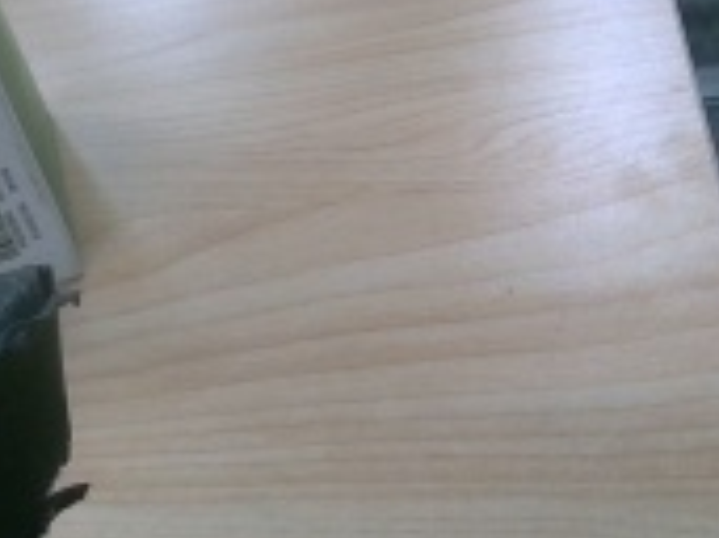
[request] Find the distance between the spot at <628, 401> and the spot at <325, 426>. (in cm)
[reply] 5.5
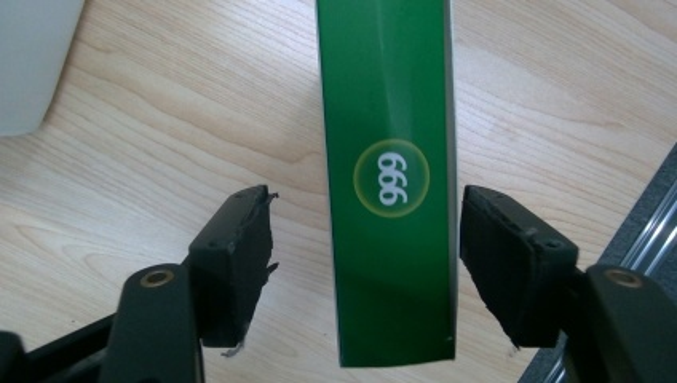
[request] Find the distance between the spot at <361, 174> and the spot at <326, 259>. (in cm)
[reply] 15.3
